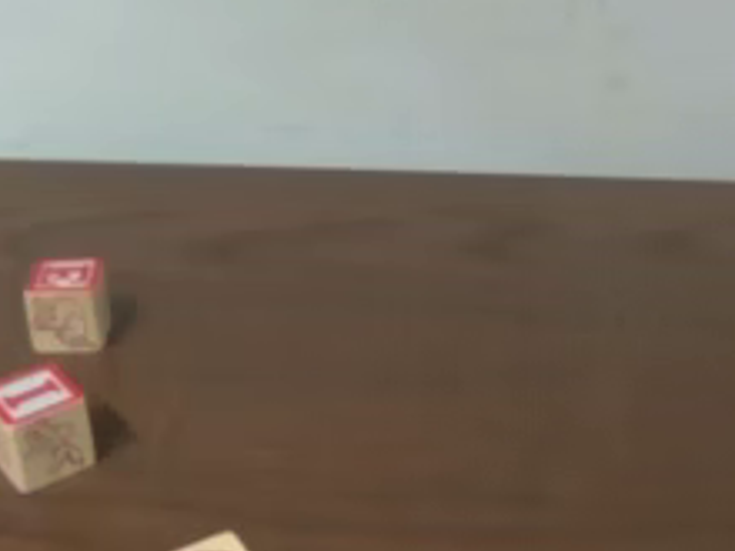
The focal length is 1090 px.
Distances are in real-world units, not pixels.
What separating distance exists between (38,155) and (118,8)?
110 millimetres

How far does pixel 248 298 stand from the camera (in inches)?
19.80

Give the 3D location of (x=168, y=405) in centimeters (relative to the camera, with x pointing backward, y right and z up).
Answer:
(-42.7, -7.9, -5.2)

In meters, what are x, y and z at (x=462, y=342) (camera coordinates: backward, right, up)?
(-0.470, 0.041, -0.029)

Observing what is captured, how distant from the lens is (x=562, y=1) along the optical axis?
0.59 m

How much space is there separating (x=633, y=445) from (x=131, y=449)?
0.614 feet

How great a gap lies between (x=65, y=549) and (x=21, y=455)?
0.127 ft

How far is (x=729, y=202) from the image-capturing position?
0.59m

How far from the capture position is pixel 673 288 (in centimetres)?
51.1

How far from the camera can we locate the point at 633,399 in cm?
43.2

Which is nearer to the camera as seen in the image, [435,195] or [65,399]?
[65,399]

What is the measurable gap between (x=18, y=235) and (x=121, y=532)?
244 mm

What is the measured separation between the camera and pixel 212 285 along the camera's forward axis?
0.51 meters

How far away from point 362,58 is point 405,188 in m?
0.08

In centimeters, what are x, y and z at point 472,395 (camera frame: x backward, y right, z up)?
(-43.4, 4.2, -4.8)

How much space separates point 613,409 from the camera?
42.7cm

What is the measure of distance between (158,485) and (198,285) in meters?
0.14

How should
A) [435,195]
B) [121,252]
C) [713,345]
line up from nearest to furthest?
[713,345] → [121,252] → [435,195]

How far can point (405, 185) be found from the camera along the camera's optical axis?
61.5 cm

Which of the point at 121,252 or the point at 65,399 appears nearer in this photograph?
the point at 65,399

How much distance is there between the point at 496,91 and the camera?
2.028 feet

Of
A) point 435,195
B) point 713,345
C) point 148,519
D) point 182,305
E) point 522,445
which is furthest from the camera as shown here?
point 435,195

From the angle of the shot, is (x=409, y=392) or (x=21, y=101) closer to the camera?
(x=409, y=392)
